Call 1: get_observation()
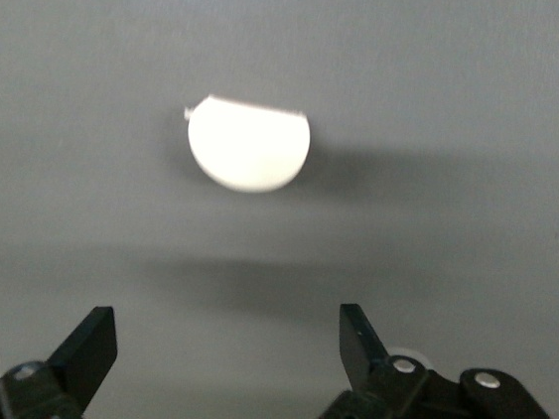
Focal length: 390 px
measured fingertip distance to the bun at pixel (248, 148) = 8.8 cm
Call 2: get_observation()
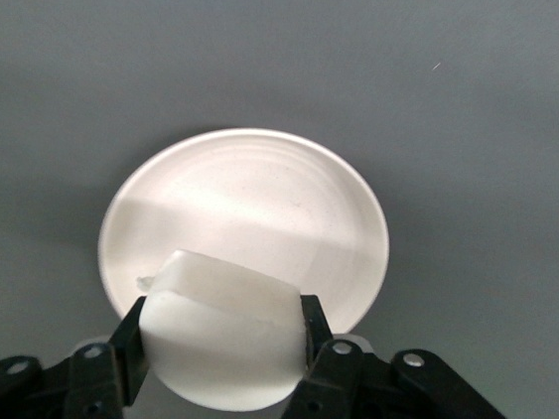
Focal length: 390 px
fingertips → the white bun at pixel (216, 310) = 4.6 cm
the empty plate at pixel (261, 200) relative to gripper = Right 1.6 cm; up 4.2 cm; forward 11.1 cm
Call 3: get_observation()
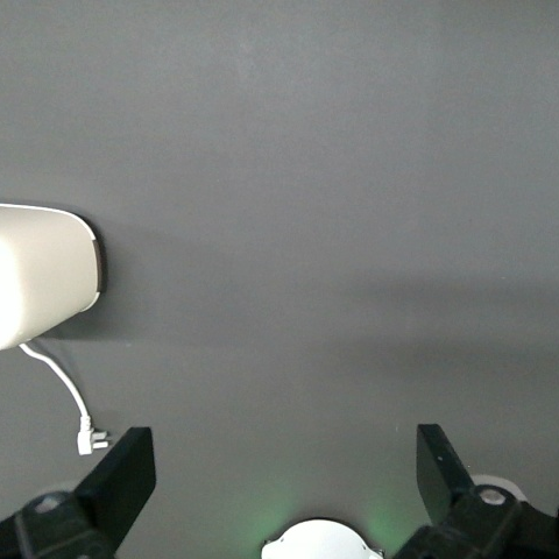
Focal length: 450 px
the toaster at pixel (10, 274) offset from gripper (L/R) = Left 28.9 cm
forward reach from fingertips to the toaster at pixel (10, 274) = 27.9 cm
